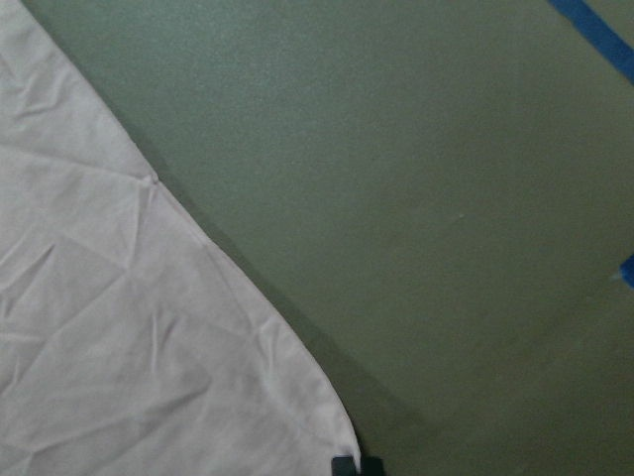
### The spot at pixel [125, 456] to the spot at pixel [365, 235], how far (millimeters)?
121 mm.

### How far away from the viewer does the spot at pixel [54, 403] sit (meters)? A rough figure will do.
0.17 m.

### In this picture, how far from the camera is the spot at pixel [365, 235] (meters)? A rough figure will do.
0.17 m.

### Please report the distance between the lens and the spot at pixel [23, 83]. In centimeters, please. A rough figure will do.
19 cm.

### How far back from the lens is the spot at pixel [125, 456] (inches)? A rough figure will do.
7 in.

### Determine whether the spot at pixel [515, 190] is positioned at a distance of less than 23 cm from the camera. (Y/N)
Y.

